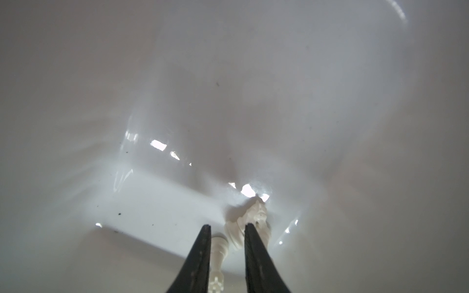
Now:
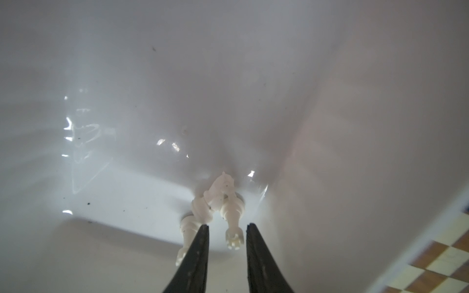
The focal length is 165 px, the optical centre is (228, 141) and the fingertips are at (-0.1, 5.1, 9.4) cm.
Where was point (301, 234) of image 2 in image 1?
[332, 268]
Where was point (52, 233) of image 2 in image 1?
[81, 240]
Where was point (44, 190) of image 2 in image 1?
[82, 199]
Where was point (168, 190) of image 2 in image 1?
[200, 210]
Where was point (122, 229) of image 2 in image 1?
[146, 242]
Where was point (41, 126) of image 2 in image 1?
[100, 139]
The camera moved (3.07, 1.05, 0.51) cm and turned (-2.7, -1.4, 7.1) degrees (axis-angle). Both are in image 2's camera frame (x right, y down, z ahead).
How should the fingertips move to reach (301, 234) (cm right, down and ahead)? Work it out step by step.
Match in image 1: (332, 268)
Lens distortion: small
With the camera's turn undone = (332, 268) rotated by (2.7, 1.4, -7.1) degrees = (348, 244)
Parallax in x = 348 - 301 = 47 px
Pixels from centre = 348 - 228 = 120 px
Depth = (focal length * move right - pixels from centre * move ahead) / parallax = (165 * 3.07 - 120 * 0.51) / 47 = (506.55 - 61.2) / 47 = 445.35 / 47 = 9.5 cm
Right of the camera ~ 4.2 cm
Down from the camera ~ 5.0 cm
From the fingertips = (right, down, depth) - fingertips = (4.2, 5.0, 9.5) - (-0.1, 5.1, 9.4) = (4.3, -0.1, 0.1) cm
If I closed now, would that point be between the fingertips? maybe
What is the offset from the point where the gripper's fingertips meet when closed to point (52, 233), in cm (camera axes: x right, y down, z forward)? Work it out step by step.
Match in image 1: (81, 240)
Lens distortion: small
With the camera's turn undone = (81, 240) rotated by (2.7, 1.4, -7.1) degrees = (104, 244)
Parallax in x = 104 - 52 = 52 px
Pixels from centre = 104 - 228 = -124 px
Depth = (focal length * move right - pixels from centre * move ahead) / parallax = (165 * 3.07 - (-124) * 0.51) / 52 = (506.55 - (-63.24)) / 52 = 569.79 / 52 = 11.0 cm
Right of the camera ~ -11.8 cm
Down from the camera ~ 5.8 cm
From the fingertips = (right, down, depth) - fingertips = (-11.8, 5.8, 11.0) - (-0.1, 5.1, 9.4) = (-11.7, 0.7, 1.6) cm
If I closed now, would that point be between the fingertips? no
